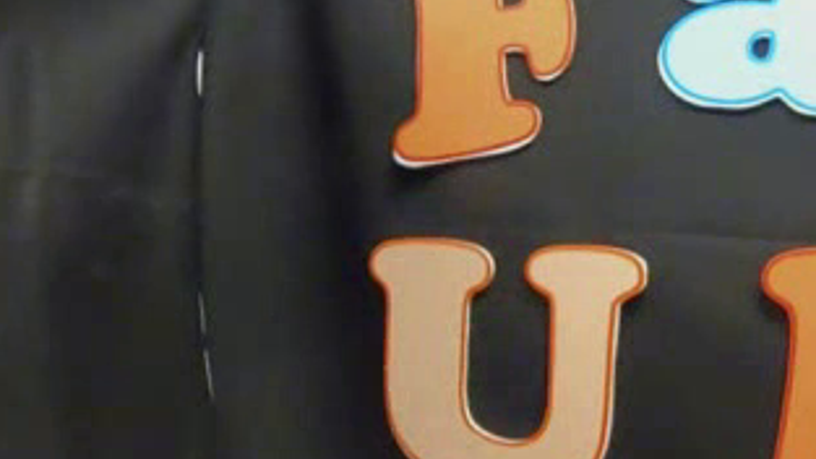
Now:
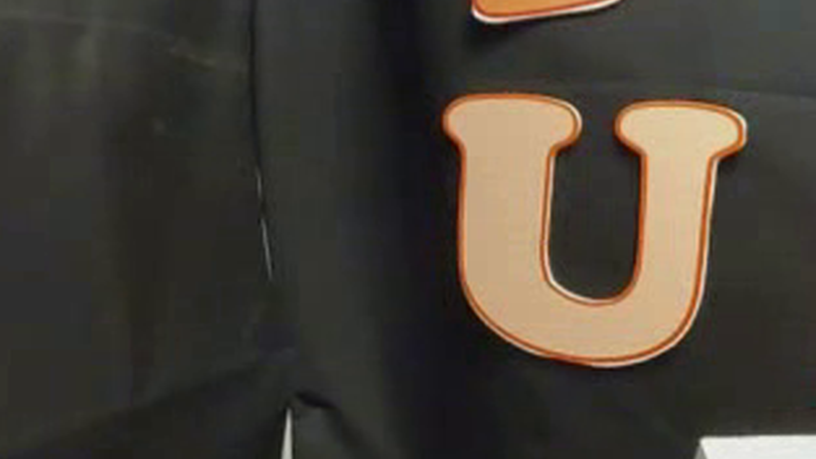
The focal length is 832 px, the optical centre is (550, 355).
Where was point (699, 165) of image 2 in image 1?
[604, 308]
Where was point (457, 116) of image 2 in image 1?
[381, 259]
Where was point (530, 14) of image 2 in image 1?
[447, 157]
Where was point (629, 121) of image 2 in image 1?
[538, 265]
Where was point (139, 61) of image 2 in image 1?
[83, 201]
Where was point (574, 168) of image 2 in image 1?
[489, 311]
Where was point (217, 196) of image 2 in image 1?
[161, 329]
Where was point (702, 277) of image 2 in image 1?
[610, 418]
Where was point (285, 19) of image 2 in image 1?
[228, 157]
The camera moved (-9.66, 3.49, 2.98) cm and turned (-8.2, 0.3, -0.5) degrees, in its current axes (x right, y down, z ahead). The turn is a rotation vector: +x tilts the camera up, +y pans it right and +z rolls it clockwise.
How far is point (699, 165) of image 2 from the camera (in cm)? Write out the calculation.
Match in image 1: (604, 308)
Lens distortion: too large to triangulate
Depth ≈ 80.7 cm
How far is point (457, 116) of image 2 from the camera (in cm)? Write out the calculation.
Match in image 1: (381, 259)
Lens distortion: too large to triangulate
Depth ≈ 90.4 cm
